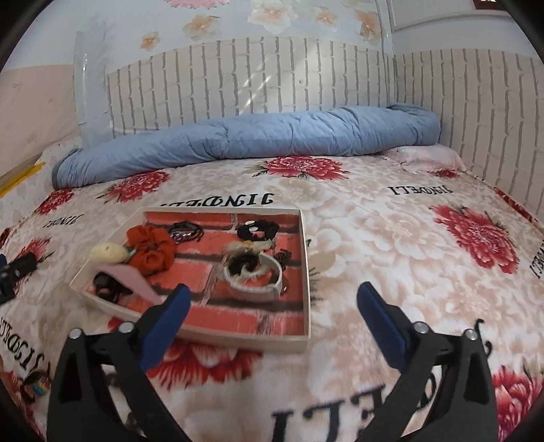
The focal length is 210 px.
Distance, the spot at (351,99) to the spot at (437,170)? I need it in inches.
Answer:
27.7 in
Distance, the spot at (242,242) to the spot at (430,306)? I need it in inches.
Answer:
10.7 in
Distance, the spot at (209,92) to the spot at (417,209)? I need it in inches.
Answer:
44.5 in
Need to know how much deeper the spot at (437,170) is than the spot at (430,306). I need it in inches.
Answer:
18.2 in
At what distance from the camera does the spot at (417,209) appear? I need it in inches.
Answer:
16.0 in
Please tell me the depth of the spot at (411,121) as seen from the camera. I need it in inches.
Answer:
27.2 in
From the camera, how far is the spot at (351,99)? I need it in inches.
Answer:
41.7 in
